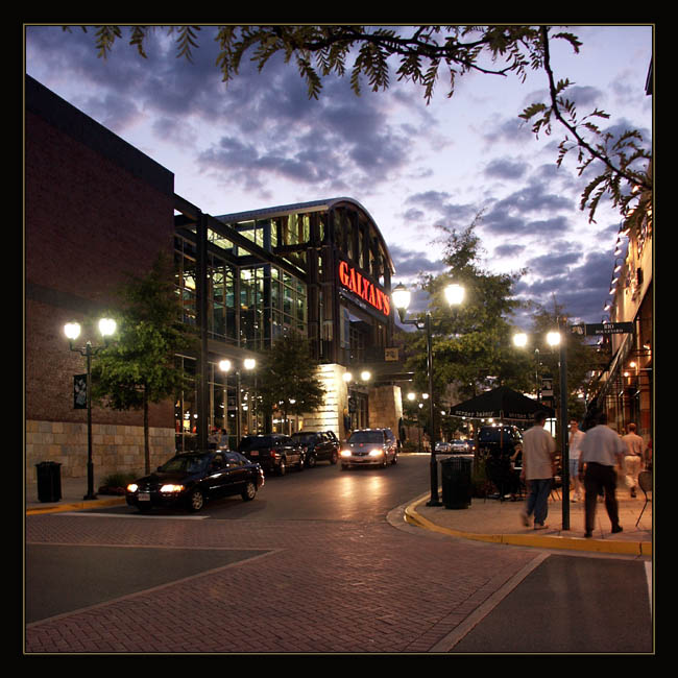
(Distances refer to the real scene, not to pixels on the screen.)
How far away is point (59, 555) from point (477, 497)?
10339 mm

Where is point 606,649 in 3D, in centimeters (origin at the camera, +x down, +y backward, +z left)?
(237, -559, -204)

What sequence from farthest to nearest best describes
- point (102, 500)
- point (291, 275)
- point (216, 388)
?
point (291, 275)
point (216, 388)
point (102, 500)

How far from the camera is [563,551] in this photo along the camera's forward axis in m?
10.7

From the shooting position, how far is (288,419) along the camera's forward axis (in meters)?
49.0

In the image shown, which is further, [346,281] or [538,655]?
[346,281]

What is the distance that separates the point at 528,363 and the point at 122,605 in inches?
1128

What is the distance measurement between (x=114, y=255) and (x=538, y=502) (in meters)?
20.7

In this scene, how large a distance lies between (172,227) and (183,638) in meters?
27.6

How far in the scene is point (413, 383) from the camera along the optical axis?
121 ft

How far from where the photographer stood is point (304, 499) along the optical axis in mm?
19953

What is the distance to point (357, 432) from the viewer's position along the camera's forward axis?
32125 millimetres

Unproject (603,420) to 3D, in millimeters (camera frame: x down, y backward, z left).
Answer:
(1289, -11539, -4164)

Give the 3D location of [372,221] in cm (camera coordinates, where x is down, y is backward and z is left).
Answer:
(-1041, -6500, -301)

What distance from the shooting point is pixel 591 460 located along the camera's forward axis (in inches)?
432

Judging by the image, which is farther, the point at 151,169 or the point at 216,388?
the point at 216,388

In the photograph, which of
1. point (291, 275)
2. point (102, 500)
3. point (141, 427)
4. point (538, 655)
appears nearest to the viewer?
point (538, 655)

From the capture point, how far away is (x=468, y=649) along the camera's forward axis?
5750 millimetres

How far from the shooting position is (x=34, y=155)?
78.8ft

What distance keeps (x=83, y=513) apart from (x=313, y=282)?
120 ft

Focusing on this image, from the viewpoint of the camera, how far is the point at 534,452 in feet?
39.4

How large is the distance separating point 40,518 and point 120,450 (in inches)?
460

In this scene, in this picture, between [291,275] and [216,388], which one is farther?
[291,275]
